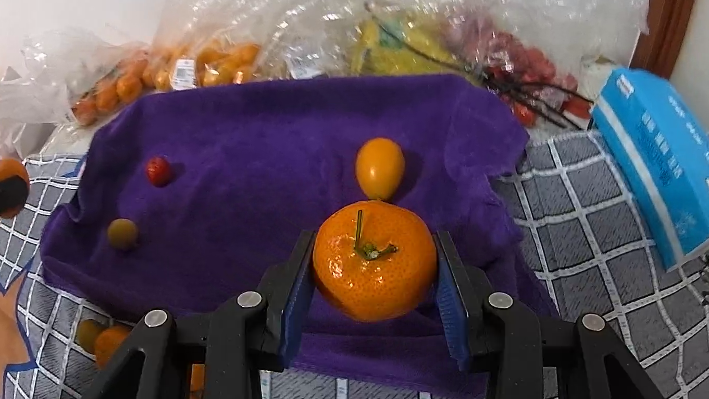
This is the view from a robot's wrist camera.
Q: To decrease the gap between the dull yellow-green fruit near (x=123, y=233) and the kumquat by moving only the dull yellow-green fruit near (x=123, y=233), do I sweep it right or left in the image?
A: Right
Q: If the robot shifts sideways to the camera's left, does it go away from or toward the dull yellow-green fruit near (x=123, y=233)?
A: Toward
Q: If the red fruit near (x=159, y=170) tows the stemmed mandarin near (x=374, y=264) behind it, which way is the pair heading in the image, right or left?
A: Left
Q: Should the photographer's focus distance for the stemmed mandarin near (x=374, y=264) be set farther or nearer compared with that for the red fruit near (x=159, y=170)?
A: Nearer
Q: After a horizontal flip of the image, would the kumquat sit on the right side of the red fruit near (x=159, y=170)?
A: No
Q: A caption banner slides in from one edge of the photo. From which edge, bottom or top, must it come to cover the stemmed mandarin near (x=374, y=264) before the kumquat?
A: Bottom
